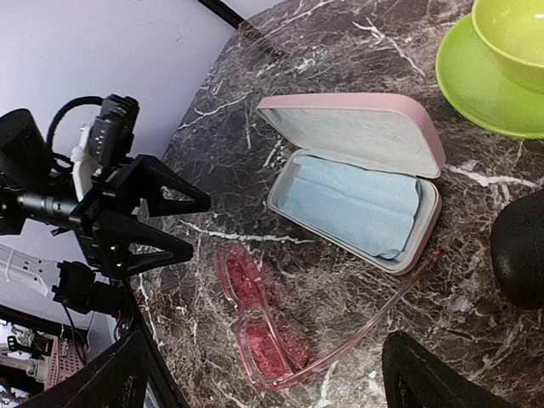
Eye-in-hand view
Q: How much more forward travel do the fingers need to be level with the green plate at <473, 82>?
A. 0.140 metres
B. 0.260 metres
A: A.
Q: what's the in-plane offset to the pink case at <382, 132> from the tool tip's line
A. left 0.082 metres, up 0.052 metres
B. right 0.082 metres, down 0.052 metres
C. left 0.082 metres, down 0.052 metres
D. right 0.082 metres, up 0.052 metres
A: D.
Q: how much up/down does the arm need to go, in the tool frame, to face the green plate straight on
A. up 0.098 metres
B. down 0.098 metres
A: A.
Q: I need the approach-axis distance from the fingertips to the pink case at <382, 132>.
A. 0.129 metres
B. 0.037 metres
C. 0.069 metres
D. 0.020 metres
A: A.
Q: Looking at this photo, what's the depth of the light blue cloth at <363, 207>?
A. 0.222 metres
B. 0.072 metres
C. 0.126 metres
D. 0.041 metres
A: A.
